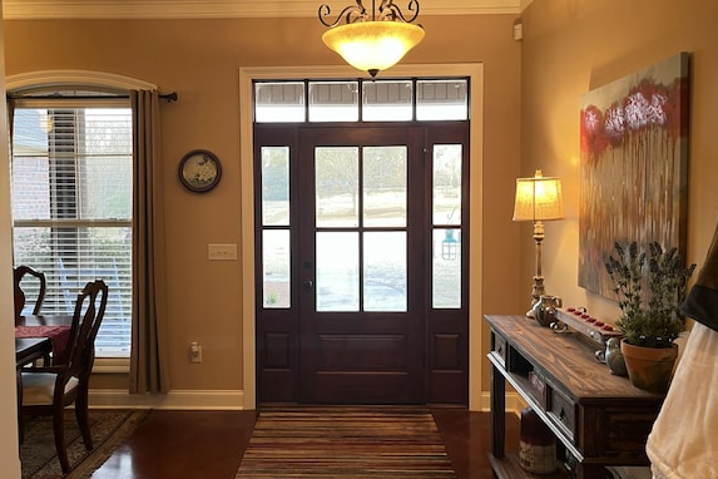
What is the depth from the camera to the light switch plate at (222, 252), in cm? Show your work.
Opposite edges: (207, 252), (237, 252)
Real size across the view ≈ 22.0 cm
Size in the image = 237 − 207 = 30 px
Focal length ≈ 560 px
Depth = focal length × real size ÷ size in the image = 560 × 22.0 ÷ 30 = 410.7 cm
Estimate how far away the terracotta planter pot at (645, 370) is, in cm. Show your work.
Opposite edges: (621, 352), (678, 352)
Real size across the view ≈ 18.3 cm
Size in the image = 678 − 621 = 57 px
Depth = focal length × real size ÷ size in the image = 560 × 18.3 ÷ 57 = 179.8 cm
